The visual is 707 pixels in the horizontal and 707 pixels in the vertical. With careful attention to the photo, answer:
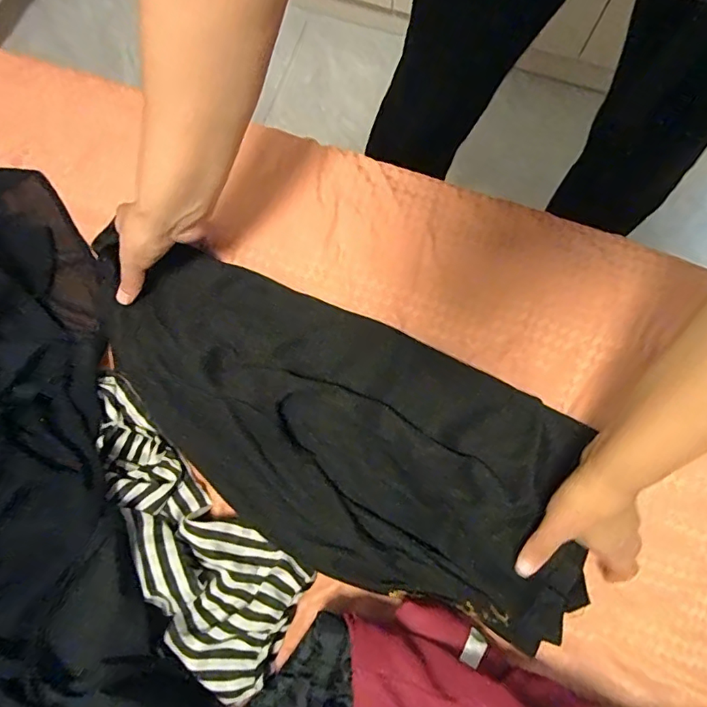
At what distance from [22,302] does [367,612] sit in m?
0.47

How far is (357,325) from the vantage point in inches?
20.19

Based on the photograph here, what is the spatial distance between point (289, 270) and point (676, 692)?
556mm

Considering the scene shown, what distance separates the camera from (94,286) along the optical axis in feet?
1.84

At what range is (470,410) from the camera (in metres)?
0.49

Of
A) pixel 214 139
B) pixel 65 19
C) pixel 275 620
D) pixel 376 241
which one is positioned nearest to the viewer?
pixel 214 139

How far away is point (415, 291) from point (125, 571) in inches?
15.34

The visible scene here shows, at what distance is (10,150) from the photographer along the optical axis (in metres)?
0.59

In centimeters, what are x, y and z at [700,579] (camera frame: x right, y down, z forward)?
(33.2, 21.7, 48.2)

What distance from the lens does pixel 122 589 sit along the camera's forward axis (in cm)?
45.5

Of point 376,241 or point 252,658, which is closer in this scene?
point 252,658

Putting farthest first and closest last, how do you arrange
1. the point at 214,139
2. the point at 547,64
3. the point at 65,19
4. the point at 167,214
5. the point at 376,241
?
the point at 65,19 → the point at 547,64 → the point at 376,241 → the point at 167,214 → the point at 214,139

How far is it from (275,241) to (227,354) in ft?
0.47

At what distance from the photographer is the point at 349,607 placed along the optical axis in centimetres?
48.6

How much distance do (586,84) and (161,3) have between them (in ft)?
3.31

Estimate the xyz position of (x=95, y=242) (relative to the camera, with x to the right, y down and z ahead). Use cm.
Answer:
(-27.8, -12.0, 54.1)

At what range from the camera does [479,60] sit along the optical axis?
601mm

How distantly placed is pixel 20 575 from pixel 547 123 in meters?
1.20

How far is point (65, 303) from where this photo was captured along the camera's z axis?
0.54 m

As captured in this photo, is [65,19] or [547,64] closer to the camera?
[547,64]

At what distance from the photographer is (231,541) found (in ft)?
1.58

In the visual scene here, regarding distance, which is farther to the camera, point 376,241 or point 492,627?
point 376,241

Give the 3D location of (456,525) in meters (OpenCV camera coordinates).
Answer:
(0.098, 0.164, 0.479)
